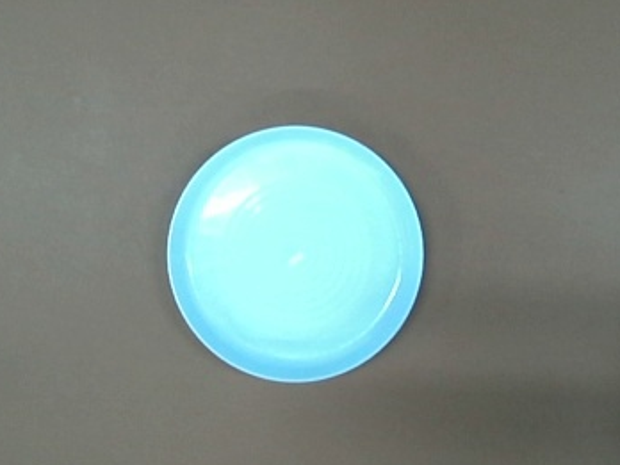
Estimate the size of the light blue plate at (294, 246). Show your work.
Real size ~ 18.6 cm
Opposite edges: (295, 127), (295, 382)
Apparent size = 382 - 127 = 255 px
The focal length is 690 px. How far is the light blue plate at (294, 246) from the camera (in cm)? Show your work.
Depth = focal length * real size / apparent size = 690 * 18.6 / 255 = 50.3 cm
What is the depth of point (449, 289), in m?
0.520
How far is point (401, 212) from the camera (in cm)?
50.7
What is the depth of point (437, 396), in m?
0.521
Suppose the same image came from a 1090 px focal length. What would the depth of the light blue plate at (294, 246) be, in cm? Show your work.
Depth = focal length * real size / apparent size = 1090 * 18.6 / 255 = 79.5 cm
